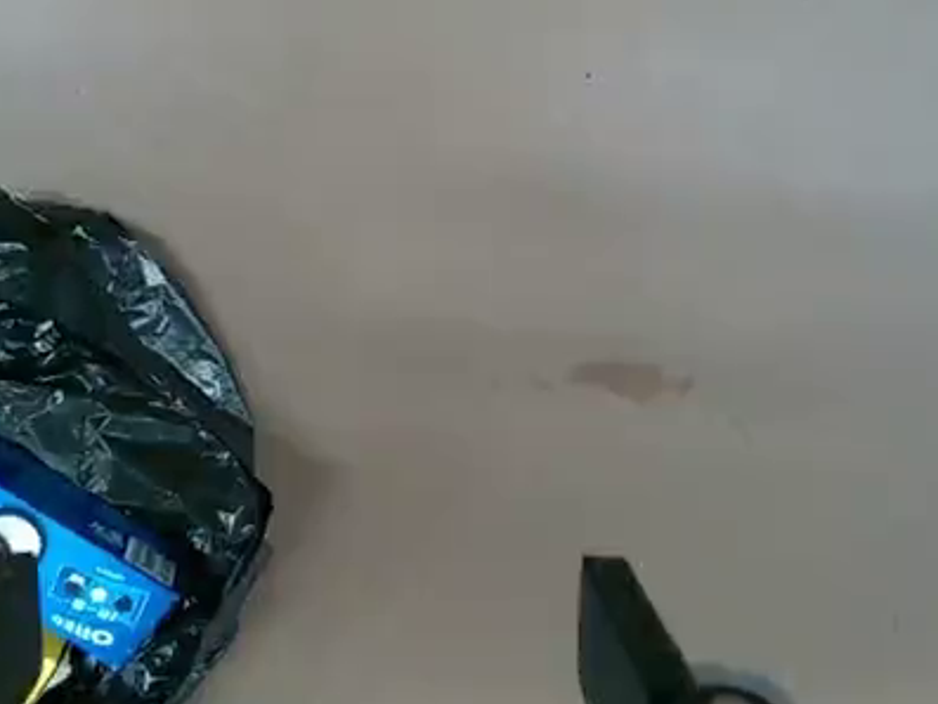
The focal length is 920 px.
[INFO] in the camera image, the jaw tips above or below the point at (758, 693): above
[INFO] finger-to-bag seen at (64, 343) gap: 34 centimeters
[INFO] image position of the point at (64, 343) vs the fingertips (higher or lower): higher
